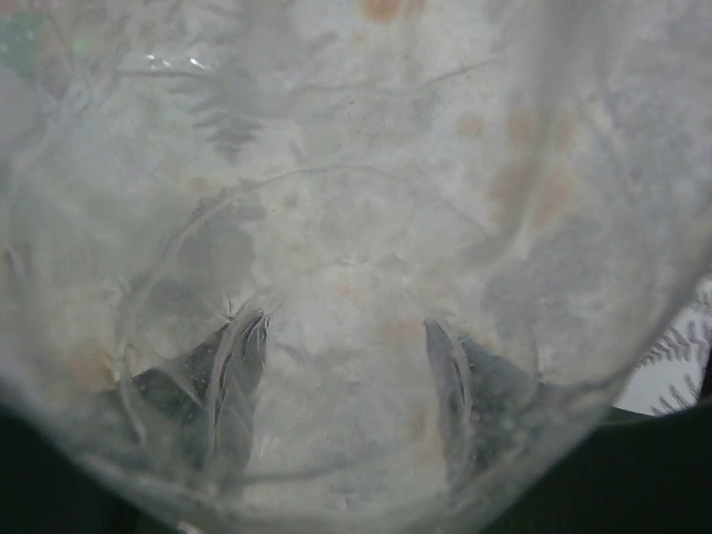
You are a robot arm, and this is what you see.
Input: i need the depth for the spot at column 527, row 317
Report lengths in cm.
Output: 24.1 cm
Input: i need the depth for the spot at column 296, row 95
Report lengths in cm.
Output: 30.6 cm
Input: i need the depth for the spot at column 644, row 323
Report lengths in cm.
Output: 23.0 cm
